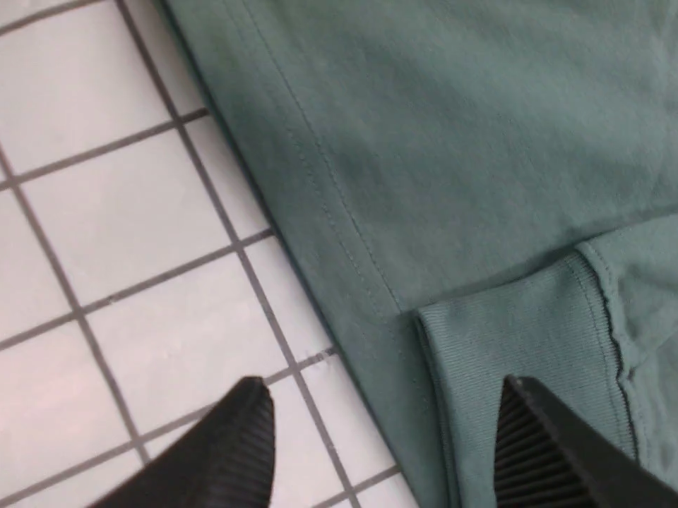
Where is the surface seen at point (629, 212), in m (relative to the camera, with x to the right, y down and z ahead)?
(0.089, -0.013, 0.192)

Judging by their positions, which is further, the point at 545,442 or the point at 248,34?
the point at 248,34

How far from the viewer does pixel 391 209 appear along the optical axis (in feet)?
0.610

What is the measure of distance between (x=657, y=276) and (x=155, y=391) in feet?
0.499

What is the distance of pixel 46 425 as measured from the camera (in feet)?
0.583

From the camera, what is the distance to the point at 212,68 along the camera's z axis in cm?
18.7

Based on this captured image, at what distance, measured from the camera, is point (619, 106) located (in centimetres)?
19.4

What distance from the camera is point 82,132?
18.4 centimetres

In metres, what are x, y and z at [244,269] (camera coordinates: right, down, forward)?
(-0.027, 0.005, 0.185)

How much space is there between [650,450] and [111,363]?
6.26 inches

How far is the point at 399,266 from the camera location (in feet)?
0.605

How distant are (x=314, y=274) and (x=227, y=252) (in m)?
0.026

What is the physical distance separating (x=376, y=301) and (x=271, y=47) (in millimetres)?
80

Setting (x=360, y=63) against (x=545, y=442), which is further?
(x=360, y=63)

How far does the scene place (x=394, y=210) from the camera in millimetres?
186

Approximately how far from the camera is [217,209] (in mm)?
186

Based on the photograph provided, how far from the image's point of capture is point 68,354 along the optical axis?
0.589 ft

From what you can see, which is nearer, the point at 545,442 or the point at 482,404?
the point at 545,442

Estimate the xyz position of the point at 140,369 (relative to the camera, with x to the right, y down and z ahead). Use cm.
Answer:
(-5.5, 3.2, 18.1)

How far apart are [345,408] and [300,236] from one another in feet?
0.169
